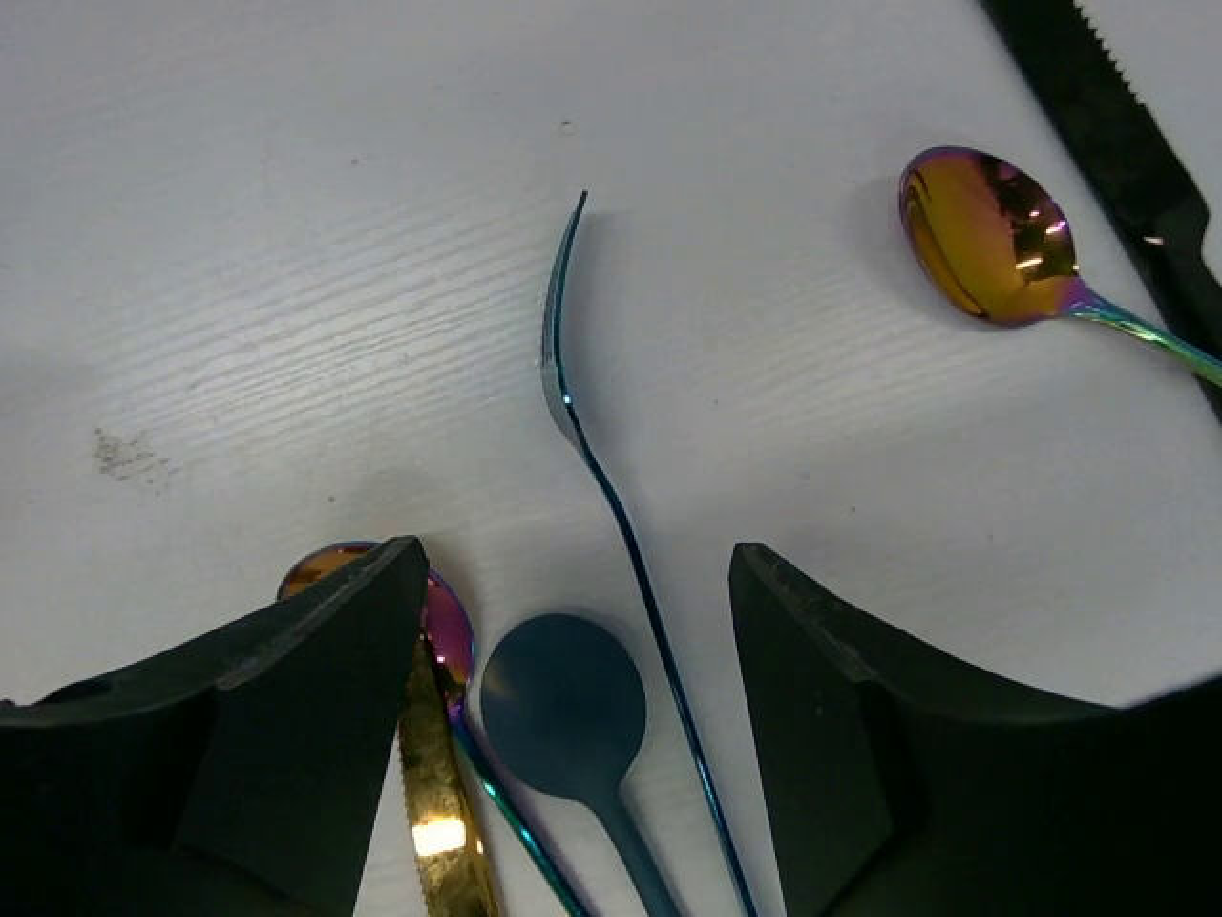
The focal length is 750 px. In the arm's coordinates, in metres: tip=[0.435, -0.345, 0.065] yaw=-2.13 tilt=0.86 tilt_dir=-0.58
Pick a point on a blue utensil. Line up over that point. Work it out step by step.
Blue utensil: at (562, 692)
Going straight down, the gripper lands at: (578, 534)
Error right in the image ≈ -0.004 m
Error up in the image ≈ -0.038 m
Image right, in the arm's axes = (cos(yaw), sin(yaw)) = (cos(-2.13), sin(-2.13)) = (-0.531, -0.848)
Image up, in the arm's axes = (-sin(yaw), cos(yaw)) = (0.848, -0.531)
Move = error right × image right + error up × image up = -0.004 × (-0.531, -0.848) + (-0.038) × (0.848, -0.531) = (-0.030, 0.024) m
New position = tip + move = (0.435, -0.345) + (-0.030, 0.024) = (0.405, -0.321) m
Distance to move = √((-0.030)² + 0.024²) = 0.038 m
Lined up before the move (within 0.02 m)? 0.038 ≥ 0.02, so no
